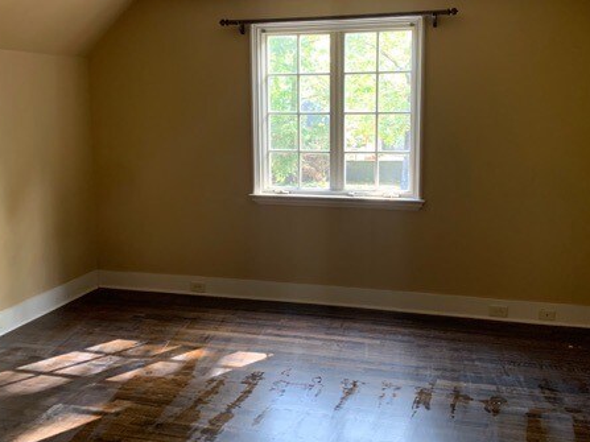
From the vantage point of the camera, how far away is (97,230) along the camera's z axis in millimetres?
5231

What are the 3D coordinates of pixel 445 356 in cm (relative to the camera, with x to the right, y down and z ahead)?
(94, 85, 383)

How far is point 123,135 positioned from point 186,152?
58 cm

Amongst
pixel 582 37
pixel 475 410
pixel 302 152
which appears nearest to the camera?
pixel 475 410

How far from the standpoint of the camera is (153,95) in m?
4.86

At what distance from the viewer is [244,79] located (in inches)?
183

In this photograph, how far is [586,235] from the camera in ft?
13.8

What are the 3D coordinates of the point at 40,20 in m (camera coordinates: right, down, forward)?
(-1.74, -1.37, 4.08)

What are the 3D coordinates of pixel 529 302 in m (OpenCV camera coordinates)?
(1.68, 0.58, 4.37)

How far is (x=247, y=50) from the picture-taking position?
4600mm

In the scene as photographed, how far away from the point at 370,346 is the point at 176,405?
4.43ft

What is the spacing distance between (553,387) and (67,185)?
377cm

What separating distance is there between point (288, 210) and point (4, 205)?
6.71 ft

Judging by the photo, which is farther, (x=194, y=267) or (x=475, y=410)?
(x=194, y=267)

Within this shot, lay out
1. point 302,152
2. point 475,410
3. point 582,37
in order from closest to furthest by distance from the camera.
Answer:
point 475,410, point 582,37, point 302,152

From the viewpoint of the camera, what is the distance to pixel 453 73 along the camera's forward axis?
424 centimetres

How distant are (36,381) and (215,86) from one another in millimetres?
2455

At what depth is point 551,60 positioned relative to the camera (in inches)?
159

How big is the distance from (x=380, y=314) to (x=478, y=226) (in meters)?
0.97

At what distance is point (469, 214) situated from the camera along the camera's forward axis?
4.38 m

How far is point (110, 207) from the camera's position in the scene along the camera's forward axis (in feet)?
17.0

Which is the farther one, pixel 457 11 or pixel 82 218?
pixel 82 218

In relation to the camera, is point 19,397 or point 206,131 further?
point 206,131
